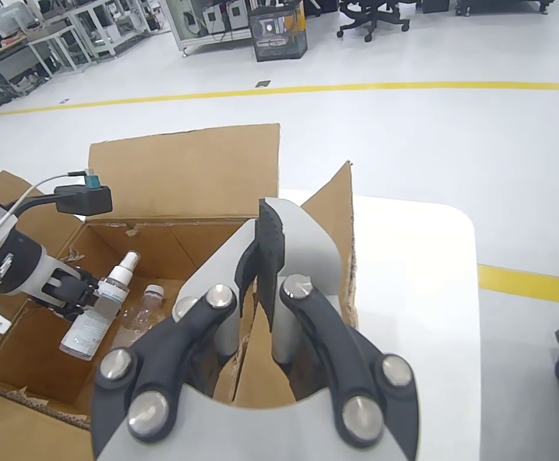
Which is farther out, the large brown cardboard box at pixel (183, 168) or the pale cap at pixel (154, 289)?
the pale cap
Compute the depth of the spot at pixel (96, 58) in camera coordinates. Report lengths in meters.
3.95 metres
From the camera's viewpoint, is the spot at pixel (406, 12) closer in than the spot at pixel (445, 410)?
no
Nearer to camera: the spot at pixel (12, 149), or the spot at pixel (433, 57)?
the spot at pixel (433, 57)
